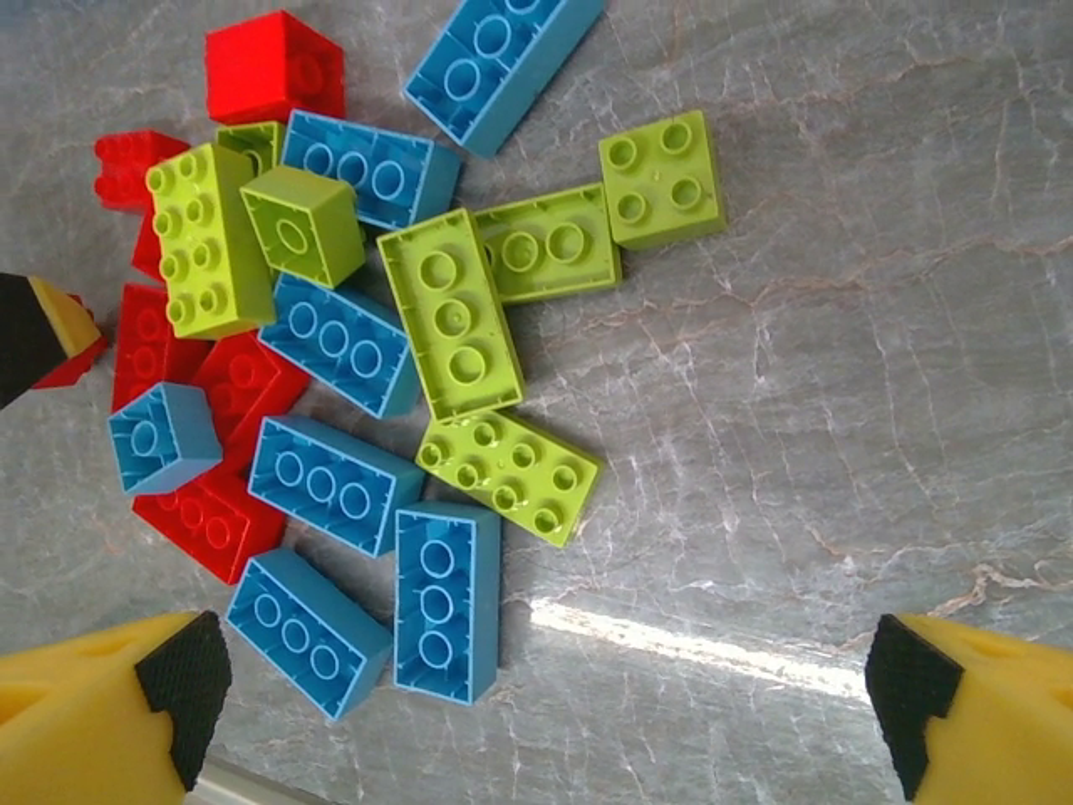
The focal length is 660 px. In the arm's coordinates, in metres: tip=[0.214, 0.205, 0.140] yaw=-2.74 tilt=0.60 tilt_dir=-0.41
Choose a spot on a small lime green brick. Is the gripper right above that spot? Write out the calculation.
Small lime green brick: pixel (549, 242)
Spot straight below the gripper: (712, 496)
Error right in the image ≈ -0.050 m
Error up in the image ≈ 0.081 m
Image right, in the arm's axes = (cos(yaw), sin(yaw)) = (cos(-2.74), sin(-2.74)) = (-0.920, -0.391)
Image up, in the arm's axes = (-sin(yaw), cos(yaw)) = (0.391, -0.920)
Move = error right × image right + error up × image up = -0.050 × (-0.920, -0.391) + 0.081 × (0.391, -0.920) = (0.078, -0.055) m
Target = tip + move = (0.214, 0.205) + (0.078, -0.055) = (0.292, 0.150) m
Length of the move = √(0.078² + (-0.055)²) = 0.095 m
Lined up (within 0.02 m)? 0.095 ≥ 0.02, so no
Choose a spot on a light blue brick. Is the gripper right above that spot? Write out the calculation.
Light blue brick: pixel (448, 540)
Spot straight below the gripper: (712, 496)
Error right in the image ≈ -0.084 m
Error up in the image ≈ -0.018 m
Image right, in the arm's axes = (cos(yaw), sin(yaw)) = (cos(-2.74), sin(-2.74)) = (-0.920, -0.391)
Image up, in the arm's axes = (-sin(yaw), cos(yaw)) = (0.391, -0.920)
Move = error right × image right + error up × image up = -0.084 × (-0.920, -0.391) + (-0.018) × (0.391, -0.920) = (0.070, 0.049) m
Target = tip + move = (0.214, 0.205) + (0.070, 0.049) = (0.284, 0.254) m
Length of the move = √(0.070² + 0.049²) = 0.085 m
Lined up (within 0.02 m)? 0.085 ≥ 0.02, so no
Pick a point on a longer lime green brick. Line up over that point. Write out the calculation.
Longer lime green brick: pixel (433, 260)
Spot straight below the gripper: (712, 496)
Error right in the image ≈ -0.085 m
Error up in the image ≈ 0.076 m
Image right, in the arm's axes = (cos(yaw), sin(yaw)) = (cos(-2.74), sin(-2.74)) = (-0.920, -0.391)
Image up, in the arm's axes = (-sin(yaw), cos(yaw)) = (0.391, -0.920)
Move = error right × image right + error up × image up = -0.085 × (-0.920, -0.391) + 0.076 × (0.391, -0.920) = (0.108, -0.037) m
Target = tip + move = (0.214, 0.205) + (0.108, -0.037) = (0.322, 0.168) m
Length of the move = √(0.108² + (-0.037)²) = 0.114 m
Lined up before the move (within 0.02 m)? 0.114 ≥ 0.02, so no
